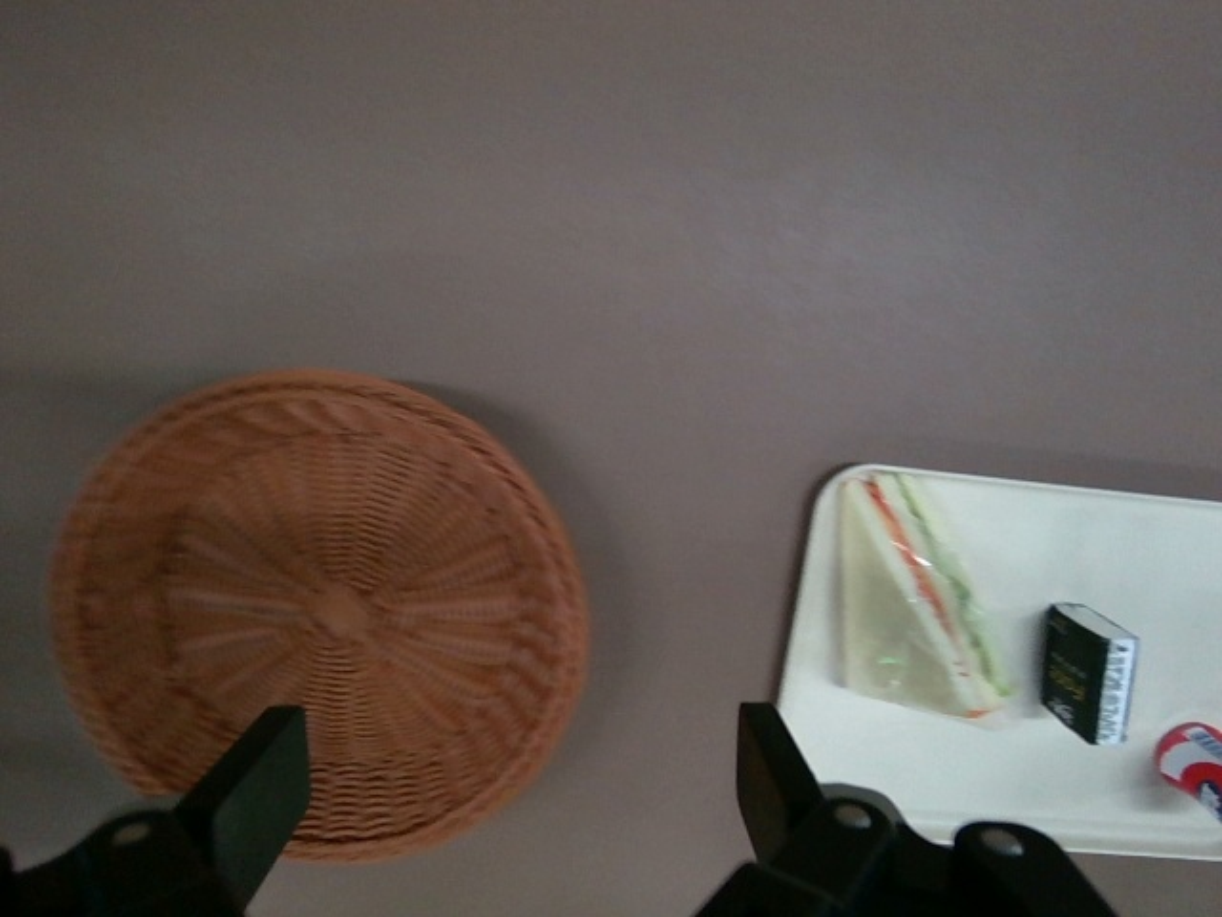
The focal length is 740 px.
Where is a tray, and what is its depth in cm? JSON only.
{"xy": [812, 669], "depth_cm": 49.4}
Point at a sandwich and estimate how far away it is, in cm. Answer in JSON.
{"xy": [927, 612], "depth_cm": 49.1}
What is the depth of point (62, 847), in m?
0.491
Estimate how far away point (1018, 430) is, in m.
0.471
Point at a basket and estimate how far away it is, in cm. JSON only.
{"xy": [316, 612], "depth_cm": 45.5}
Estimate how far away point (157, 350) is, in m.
0.428
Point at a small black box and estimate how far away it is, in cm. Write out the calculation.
Location: (1089, 673)
Opposite edges: (1081, 737), (1093, 610)
Span in pixels = √((1093 - 1081)² + (737 - 610)²) = 128 px
True span ≈ 8.1 cm
Distance from the camera = focal length · true span / span in pixels = 740 · 8.1 / 128 = 46.8 cm
